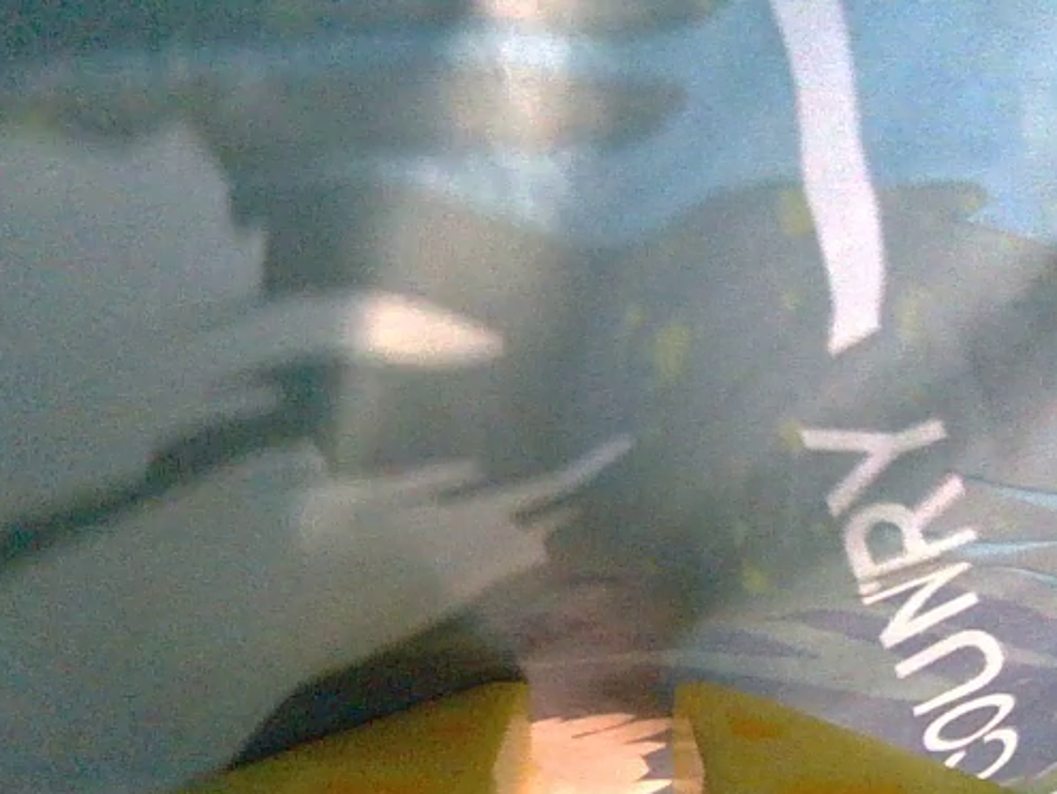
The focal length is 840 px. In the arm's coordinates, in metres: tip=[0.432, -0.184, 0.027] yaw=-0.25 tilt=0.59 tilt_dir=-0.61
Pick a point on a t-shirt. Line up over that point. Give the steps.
T-shirt: pixel (844, 463)
Where the gripper would land: (584, 702)
Error right in the image ~ 0.031 m
Error up in the image ~ 0.025 m
Image right, in the arm's axes = (cos(yaw), sin(yaw)) = (cos(-0.25), sin(-0.25)) = (0.969, -0.247)
Image up, in the arm's axes = (-sin(yaw), cos(yaw)) = (0.247, 0.969)
Move = error right * image right + error up * image up = 0.031 * (0.969, -0.247) + 0.025 * (0.247, 0.969) = (0.036, 0.017) m
Target = tip + move = (0.432, -0.184) + (0.036, 0.017) = (0.468, -0.167) m
Length of the move = sqrt(0.036**2 + 0.017**2) = 0.040 m
Lined up already (within 0.02 m)? 0.040 >= 0.02, so no
